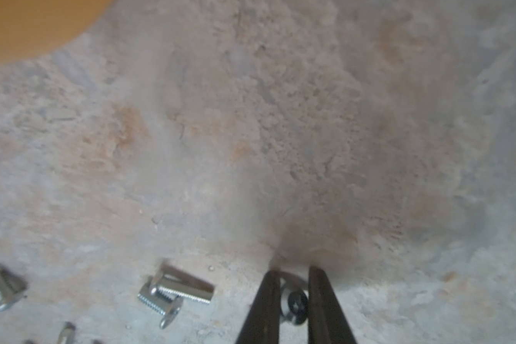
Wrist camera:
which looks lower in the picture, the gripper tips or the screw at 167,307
The screw at 167,307
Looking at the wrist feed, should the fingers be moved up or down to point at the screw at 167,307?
Down
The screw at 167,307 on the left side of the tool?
Yes
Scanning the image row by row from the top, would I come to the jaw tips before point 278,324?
Yes
